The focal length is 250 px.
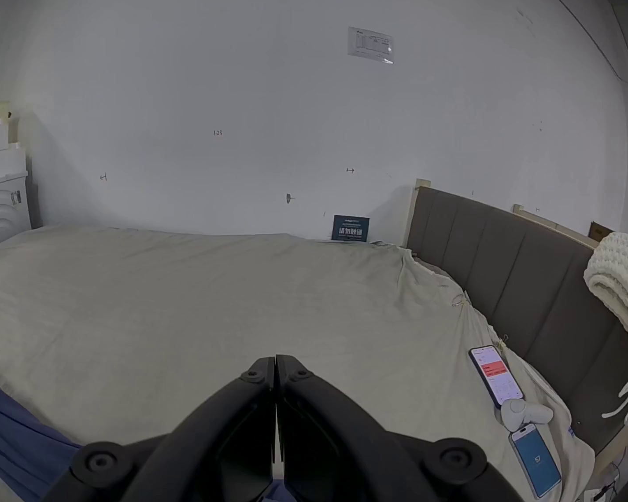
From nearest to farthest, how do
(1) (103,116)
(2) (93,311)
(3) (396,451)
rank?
(3) (396,451), (2) (93,311), (1) (103,116)

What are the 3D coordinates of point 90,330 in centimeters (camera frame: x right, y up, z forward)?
(-46.5, -17.3, 36.5)

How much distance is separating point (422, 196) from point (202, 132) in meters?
1.02

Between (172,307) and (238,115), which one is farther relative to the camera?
(238,115)

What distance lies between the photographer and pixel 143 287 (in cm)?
56.1

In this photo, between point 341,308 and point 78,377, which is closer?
point 78,377

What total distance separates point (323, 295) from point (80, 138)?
1461 mm

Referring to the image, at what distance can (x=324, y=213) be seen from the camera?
116.8 cm

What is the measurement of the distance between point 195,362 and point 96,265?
56.4 cm

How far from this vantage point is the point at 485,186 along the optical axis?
121.8 centimetres

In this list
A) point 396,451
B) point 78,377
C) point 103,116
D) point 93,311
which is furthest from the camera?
point 103,116

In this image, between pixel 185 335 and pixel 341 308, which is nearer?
pixel 185 335

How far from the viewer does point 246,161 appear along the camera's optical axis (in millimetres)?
1039

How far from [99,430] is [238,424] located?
375mm

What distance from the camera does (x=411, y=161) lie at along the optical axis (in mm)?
1130

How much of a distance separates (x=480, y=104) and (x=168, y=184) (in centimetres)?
170.1

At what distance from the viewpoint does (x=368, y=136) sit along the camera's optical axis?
1068mm

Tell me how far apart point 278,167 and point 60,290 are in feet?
3.15

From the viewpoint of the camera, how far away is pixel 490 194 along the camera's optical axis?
1.24 meters

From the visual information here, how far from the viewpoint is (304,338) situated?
49.8cm

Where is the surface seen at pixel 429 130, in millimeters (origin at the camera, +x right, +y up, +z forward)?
(593, 590, 1085)

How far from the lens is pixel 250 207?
3.653 ft

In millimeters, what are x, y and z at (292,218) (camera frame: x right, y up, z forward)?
(-100, 152, 1158)
